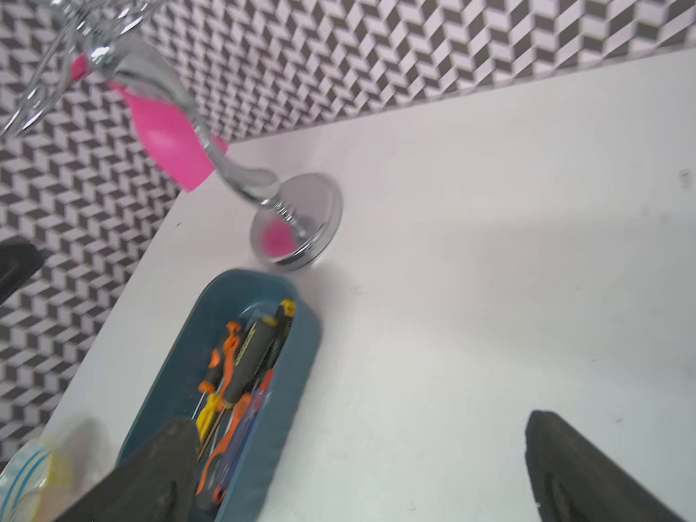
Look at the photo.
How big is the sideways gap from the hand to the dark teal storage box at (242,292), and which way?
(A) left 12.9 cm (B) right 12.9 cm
A
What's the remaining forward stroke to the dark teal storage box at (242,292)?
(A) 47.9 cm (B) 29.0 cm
B
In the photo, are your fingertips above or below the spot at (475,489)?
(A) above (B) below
A
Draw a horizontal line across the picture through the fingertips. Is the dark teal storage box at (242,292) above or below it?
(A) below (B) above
B
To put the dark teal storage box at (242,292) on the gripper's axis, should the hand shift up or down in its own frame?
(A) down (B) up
A
